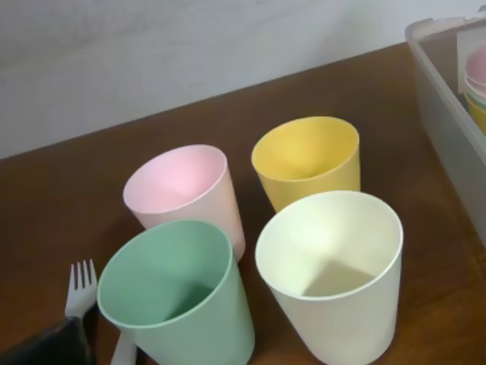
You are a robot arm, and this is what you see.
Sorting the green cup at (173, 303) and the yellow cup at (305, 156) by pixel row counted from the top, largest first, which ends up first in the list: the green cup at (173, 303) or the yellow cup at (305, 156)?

The green cup.

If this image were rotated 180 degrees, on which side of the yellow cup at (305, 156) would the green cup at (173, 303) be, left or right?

Right.

